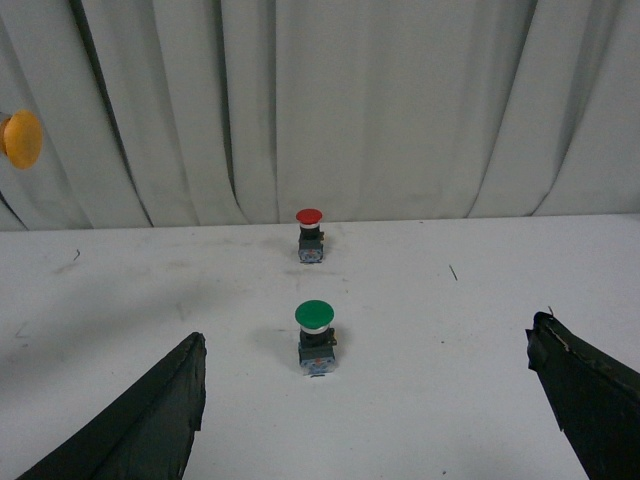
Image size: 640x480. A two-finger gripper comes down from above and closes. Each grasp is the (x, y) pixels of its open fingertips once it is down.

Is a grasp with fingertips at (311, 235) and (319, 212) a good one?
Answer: No

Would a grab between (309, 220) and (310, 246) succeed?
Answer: Yes

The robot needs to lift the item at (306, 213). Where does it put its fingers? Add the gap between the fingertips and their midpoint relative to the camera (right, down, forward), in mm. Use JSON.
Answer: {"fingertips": [[286, 233], [334, 230]], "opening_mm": 70, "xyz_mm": [-15, -19, 591]}

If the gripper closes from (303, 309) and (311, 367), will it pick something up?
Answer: Yes

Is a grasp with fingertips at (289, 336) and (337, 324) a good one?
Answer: Yes

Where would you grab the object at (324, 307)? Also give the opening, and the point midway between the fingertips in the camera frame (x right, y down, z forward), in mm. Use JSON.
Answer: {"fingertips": [[286, 336], [344, 333]], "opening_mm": 59, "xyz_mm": [-5, 92, 409]}

